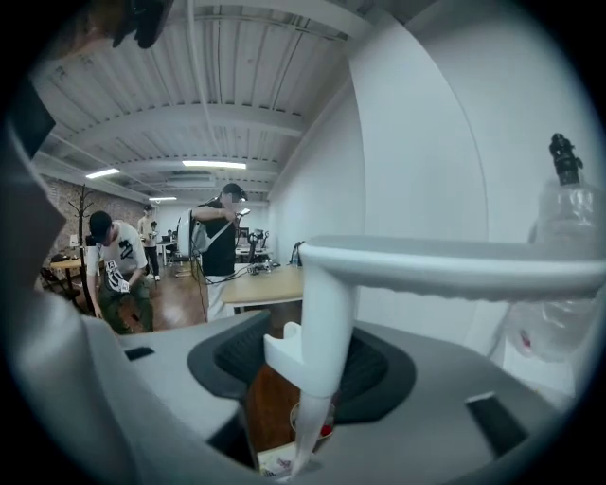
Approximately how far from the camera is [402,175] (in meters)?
0.505

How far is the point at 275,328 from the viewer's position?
1.598 metres

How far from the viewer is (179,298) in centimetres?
196.5

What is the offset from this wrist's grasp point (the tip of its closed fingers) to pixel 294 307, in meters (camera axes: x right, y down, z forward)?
(-0.113, 1.015, 2.040)

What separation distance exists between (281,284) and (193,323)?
1.471 m

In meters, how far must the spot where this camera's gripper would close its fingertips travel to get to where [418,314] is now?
0.611

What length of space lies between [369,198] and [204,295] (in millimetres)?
2995

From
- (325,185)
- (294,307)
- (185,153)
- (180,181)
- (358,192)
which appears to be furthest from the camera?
(180,181)

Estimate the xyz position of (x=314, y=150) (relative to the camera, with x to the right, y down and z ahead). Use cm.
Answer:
(17.3, -126.0, 178.8)

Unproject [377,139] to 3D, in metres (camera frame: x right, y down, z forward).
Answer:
(0.391, -0.527, 0.602)

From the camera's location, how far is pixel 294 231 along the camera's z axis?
8.672ft

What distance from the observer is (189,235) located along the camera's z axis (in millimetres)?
988

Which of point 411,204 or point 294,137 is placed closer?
point 411,204

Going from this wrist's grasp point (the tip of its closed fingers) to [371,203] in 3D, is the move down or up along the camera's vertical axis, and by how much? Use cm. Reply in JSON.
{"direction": "up", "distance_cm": 24.6}

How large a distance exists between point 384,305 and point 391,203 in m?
0.477

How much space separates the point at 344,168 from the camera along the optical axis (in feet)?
4.018

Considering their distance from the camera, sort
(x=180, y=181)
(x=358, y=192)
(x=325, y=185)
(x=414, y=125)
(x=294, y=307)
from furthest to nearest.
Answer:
(x=180, y=181) > (x=294, y=307) > (x=325, y=185) > (x=358, y=192) > (x=414, y=125)

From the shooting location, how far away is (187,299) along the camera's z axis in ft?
6.566

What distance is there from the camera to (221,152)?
283.2cm

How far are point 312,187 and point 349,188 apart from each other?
0.807m

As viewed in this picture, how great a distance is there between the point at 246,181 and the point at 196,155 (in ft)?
7.033

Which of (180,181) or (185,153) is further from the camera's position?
(180,181)

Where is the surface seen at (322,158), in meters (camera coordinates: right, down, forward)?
(0.246, -1.011, 1.609)

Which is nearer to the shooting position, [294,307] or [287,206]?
[294,307]

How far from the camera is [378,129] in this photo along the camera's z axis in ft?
1.916

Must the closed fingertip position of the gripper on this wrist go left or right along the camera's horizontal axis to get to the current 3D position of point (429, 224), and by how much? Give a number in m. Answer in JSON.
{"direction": "right", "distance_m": 0.470}

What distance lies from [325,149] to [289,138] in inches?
55.99
